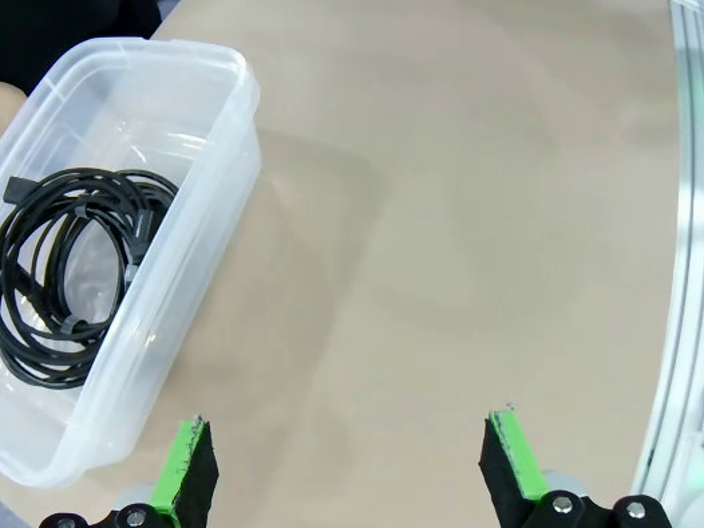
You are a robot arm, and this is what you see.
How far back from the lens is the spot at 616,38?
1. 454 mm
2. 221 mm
1.
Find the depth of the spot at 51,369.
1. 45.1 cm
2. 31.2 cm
2.
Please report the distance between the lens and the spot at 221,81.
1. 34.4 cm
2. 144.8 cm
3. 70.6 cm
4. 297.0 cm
1.
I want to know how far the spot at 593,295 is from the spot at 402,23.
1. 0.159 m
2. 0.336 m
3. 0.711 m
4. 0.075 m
2.
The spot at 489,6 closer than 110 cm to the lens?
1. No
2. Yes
2.
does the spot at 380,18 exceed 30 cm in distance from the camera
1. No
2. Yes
2.
